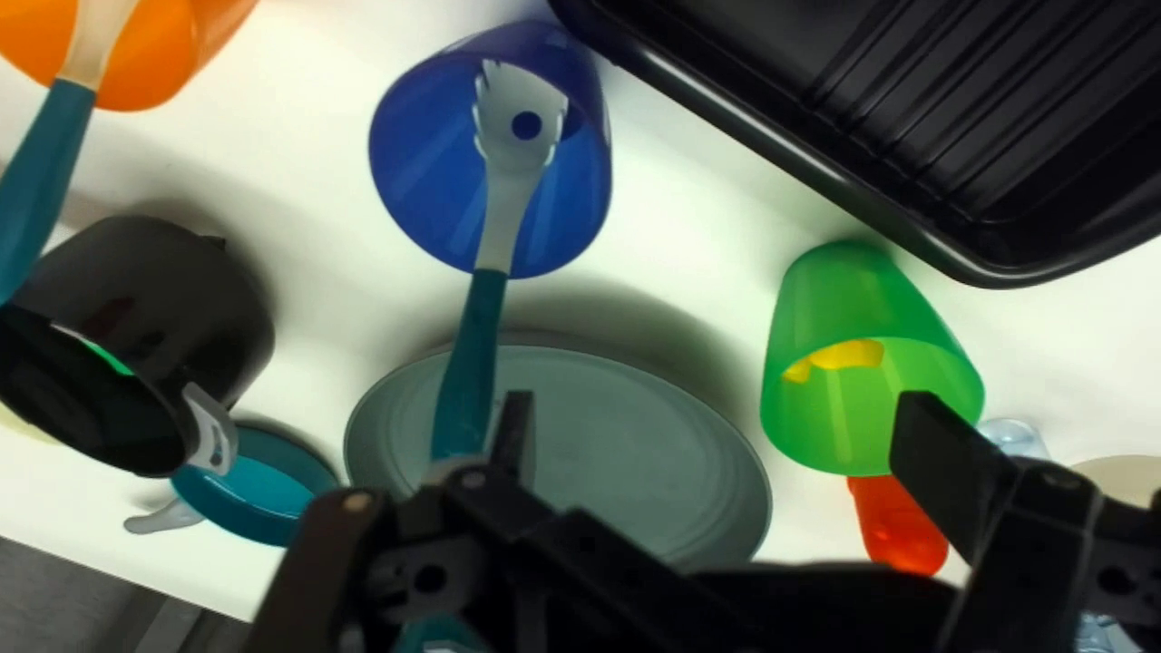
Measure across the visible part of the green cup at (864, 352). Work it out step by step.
Physical size: about 7.3 cm
Opposite edges: (761, 413), (934, 312)
Size in the image = sqrt((934 - 761)^2 + (413 - 312)^2) = 200 px
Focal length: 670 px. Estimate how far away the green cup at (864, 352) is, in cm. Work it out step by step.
Distance from the camera = focal length * physical size / size in the image = 670 * 7.3 / 200 = 24.5 cm
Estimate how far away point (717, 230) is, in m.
0.297
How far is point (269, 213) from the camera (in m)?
0.327
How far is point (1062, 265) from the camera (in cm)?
24.8
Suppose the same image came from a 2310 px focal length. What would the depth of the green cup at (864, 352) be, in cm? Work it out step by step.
Distance from the camera = focal length * physical size / size in the image = 2310 * 7.3 / 200 = 84.3 cm
